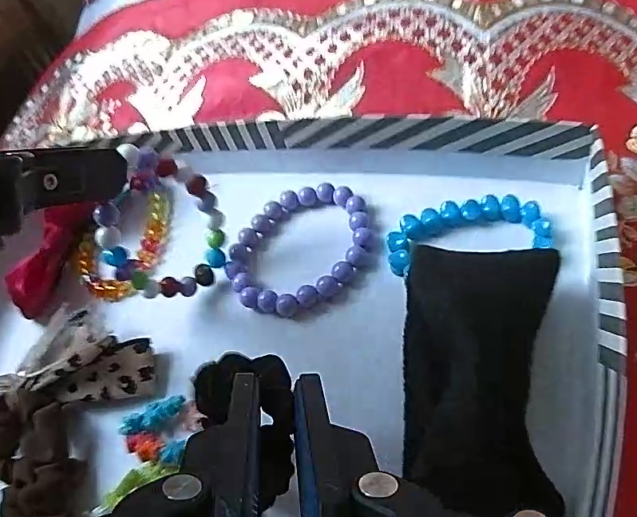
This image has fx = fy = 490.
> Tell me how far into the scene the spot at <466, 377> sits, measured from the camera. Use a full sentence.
The estimated depth of the spot at <466, 377> from the camera is 13.6 cm.
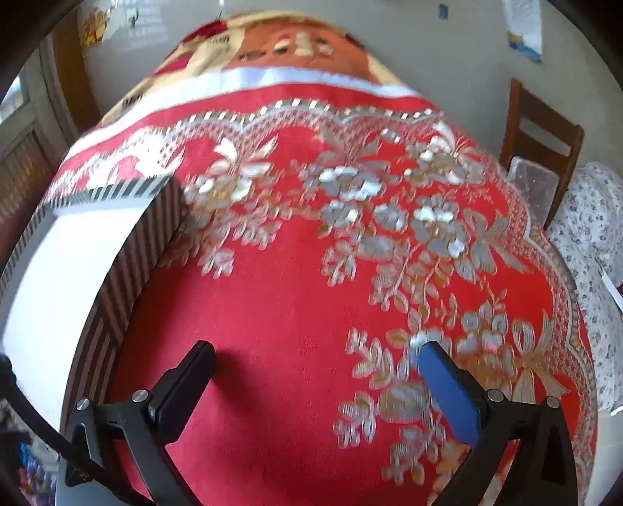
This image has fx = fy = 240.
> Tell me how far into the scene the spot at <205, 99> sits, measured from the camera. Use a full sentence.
The estimated depth of the spot at <205, 99> from the camera is 22.4 cm.
